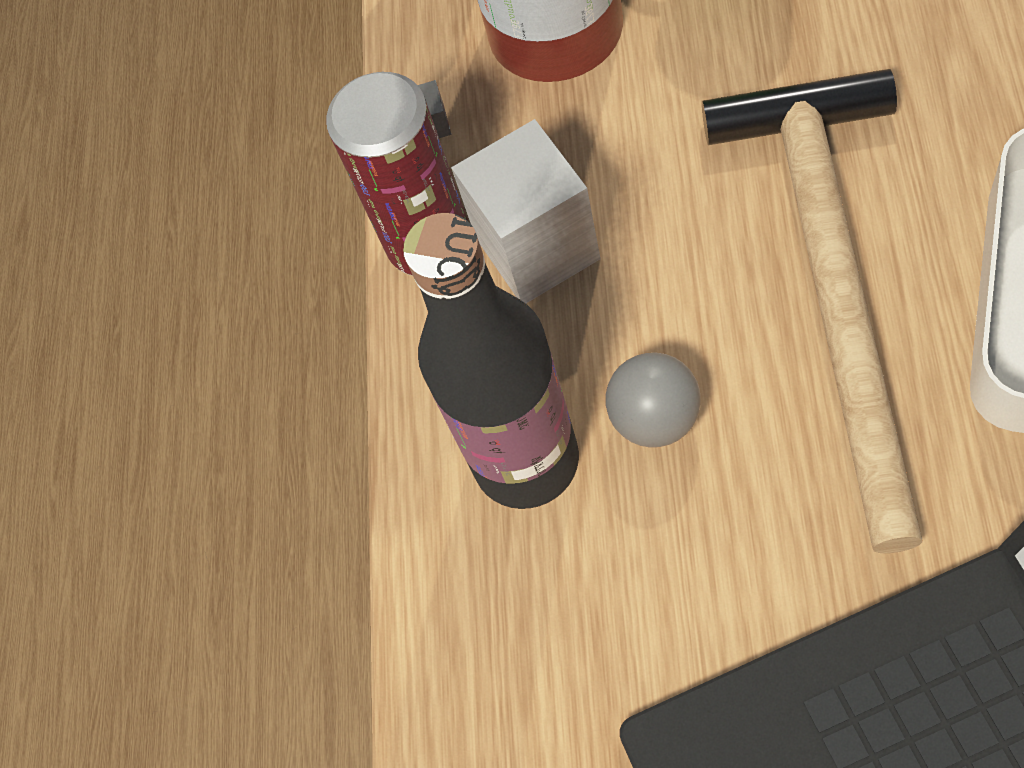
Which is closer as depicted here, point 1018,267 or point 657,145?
point 1018,267

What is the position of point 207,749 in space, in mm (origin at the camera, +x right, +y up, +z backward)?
(-345, -414, -1510)

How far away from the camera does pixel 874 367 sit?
2.305ft

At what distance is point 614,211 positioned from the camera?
0.795 m

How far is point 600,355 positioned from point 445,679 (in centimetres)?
20.0

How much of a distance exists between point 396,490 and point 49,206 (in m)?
1.308

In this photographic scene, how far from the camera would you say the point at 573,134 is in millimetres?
822

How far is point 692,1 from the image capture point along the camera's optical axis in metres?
0.851

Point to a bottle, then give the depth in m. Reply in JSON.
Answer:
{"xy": [489, 369], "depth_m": 0.585}

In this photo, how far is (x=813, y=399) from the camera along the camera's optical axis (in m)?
0.725

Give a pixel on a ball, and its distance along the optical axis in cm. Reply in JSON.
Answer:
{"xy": [653, 399], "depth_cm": 68.7}

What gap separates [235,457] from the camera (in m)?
1.659

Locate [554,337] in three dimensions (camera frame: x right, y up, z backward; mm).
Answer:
(24, 27, -766)

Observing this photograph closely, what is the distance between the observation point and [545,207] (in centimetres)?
71.3

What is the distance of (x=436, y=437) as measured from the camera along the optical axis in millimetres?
751

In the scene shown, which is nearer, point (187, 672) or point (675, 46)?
point (675, 46)

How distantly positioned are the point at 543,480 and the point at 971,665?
22.9 cm

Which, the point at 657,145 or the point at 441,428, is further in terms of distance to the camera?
the point at 657,145

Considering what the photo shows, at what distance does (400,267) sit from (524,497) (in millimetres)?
169
